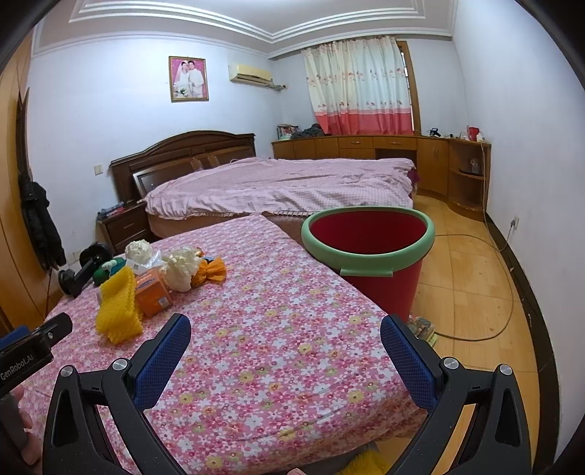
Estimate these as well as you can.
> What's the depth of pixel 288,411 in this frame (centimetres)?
14.2 centimetres.
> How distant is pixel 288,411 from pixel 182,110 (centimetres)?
284.6 centimetres.
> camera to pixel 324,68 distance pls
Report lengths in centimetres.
263.2 centimetres.
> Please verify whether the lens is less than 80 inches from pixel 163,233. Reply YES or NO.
YES.
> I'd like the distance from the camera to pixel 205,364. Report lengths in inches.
7.6 inches.
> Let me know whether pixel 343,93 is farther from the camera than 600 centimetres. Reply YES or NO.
NO.
